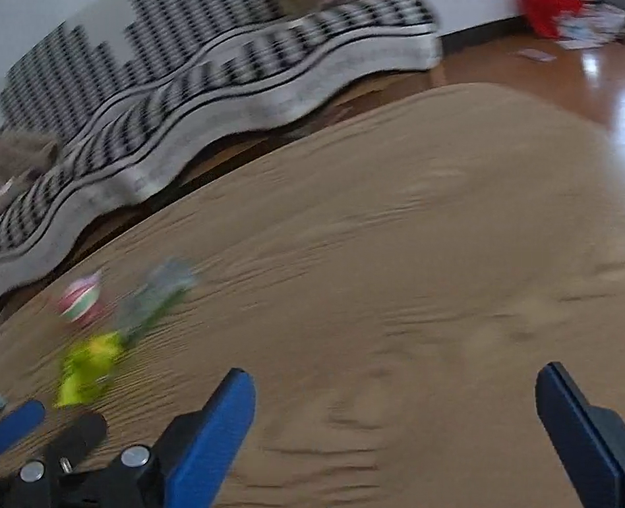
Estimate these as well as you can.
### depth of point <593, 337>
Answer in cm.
19.7

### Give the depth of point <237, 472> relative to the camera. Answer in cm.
23.3

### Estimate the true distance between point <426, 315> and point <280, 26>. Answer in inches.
40.2

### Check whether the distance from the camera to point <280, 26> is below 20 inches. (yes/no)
No

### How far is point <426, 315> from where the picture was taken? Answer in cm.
26.1

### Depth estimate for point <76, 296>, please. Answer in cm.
40.8

